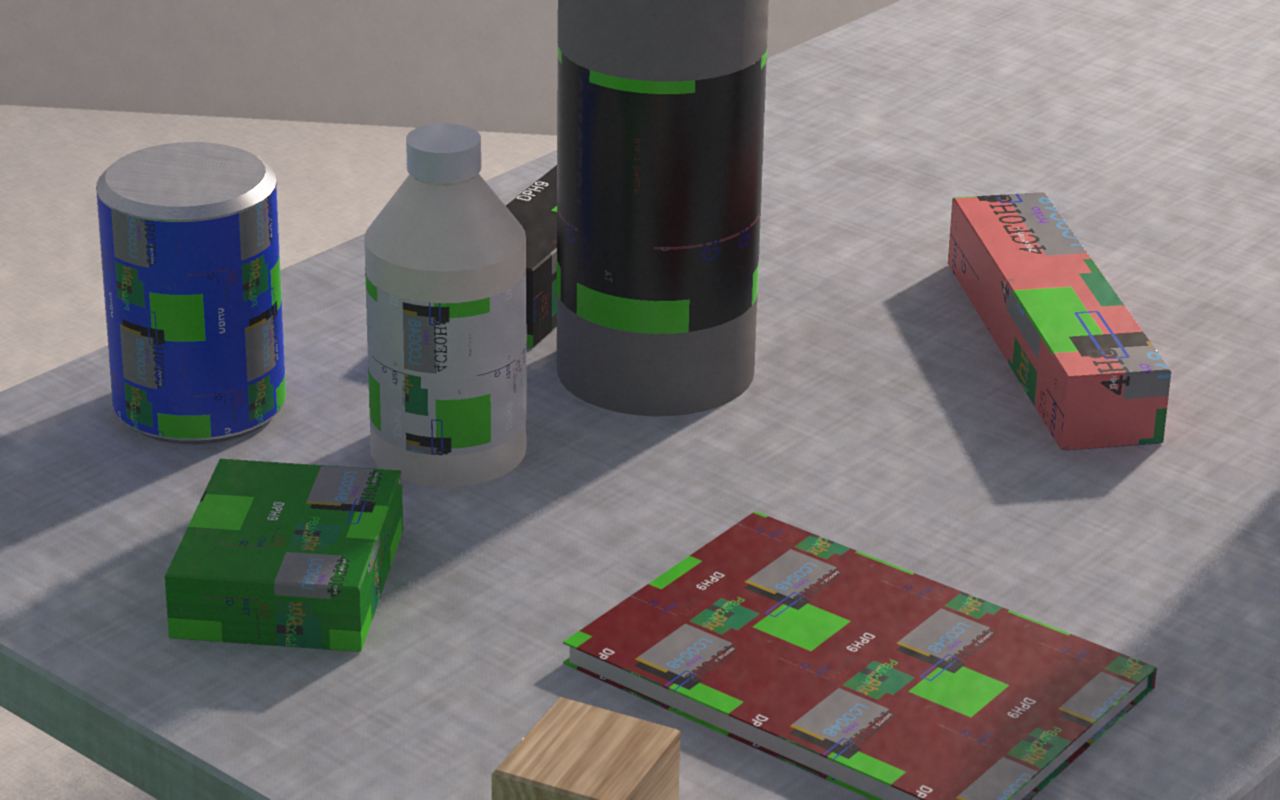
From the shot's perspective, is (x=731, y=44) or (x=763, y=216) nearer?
(x=731, y=44)

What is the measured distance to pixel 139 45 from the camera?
3.56 meters

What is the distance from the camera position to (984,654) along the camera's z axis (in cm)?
110.9

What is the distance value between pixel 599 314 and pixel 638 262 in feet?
0.11

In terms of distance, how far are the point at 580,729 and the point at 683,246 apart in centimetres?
30.4

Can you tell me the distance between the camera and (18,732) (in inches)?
96.45

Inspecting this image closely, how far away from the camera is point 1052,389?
1273 millimetres

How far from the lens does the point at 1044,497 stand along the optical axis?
1.23 metres

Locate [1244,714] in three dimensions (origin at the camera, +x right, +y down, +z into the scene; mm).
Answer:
(221, 115, 1095)

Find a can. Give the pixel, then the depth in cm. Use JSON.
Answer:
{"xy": [192, 291], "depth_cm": 122.3}

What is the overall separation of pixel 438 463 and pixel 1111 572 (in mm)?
276

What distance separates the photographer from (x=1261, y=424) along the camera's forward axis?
1292 mm

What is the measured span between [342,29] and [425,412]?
2.36m

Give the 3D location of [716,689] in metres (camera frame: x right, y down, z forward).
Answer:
(0.028, 0.105, 1.086)

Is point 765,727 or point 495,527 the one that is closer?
point 765,727

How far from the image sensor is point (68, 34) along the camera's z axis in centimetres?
356.2

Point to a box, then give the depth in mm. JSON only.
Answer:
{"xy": [286, 555], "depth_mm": 1128}

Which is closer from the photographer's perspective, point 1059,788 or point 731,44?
point 1059,788

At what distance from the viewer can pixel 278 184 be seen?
11.224ft
